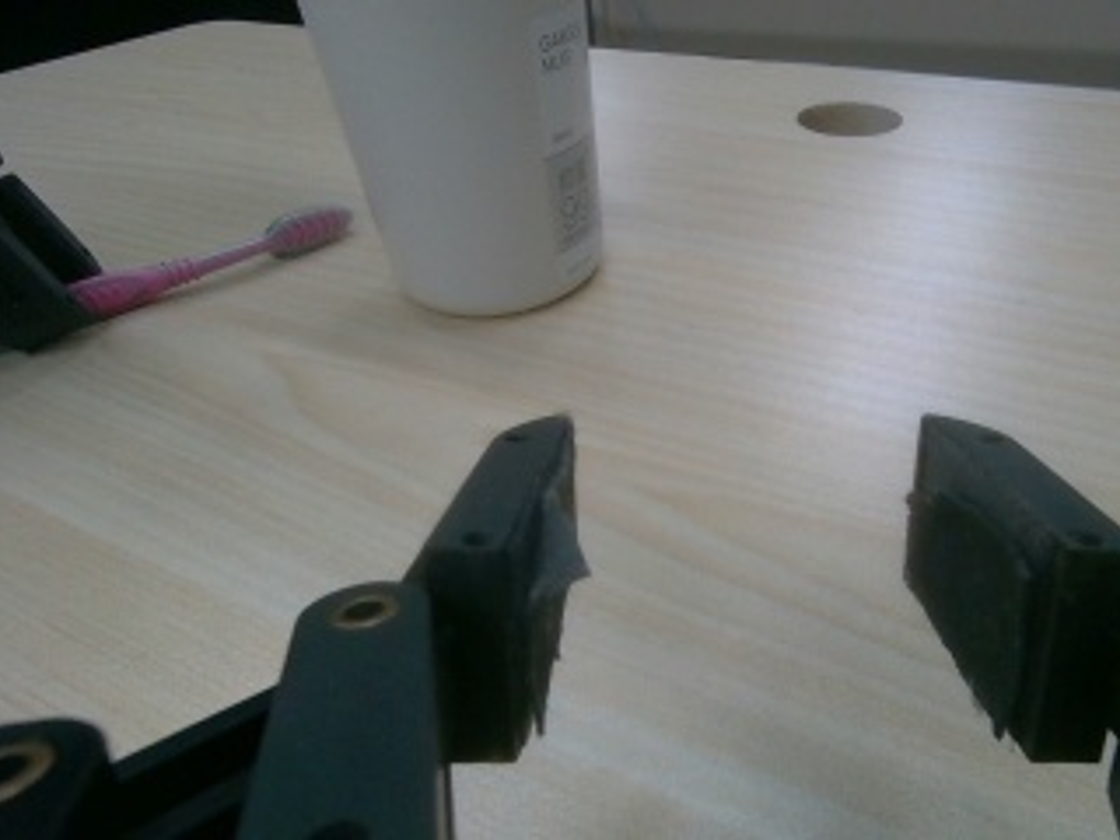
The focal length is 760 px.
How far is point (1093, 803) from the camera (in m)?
0.118
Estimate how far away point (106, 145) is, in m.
0.377
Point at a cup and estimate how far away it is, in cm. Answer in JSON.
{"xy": [456, 75], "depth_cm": 18.7}
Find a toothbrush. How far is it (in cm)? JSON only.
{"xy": [120, 288], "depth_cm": 24.2}
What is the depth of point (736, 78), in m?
0.411
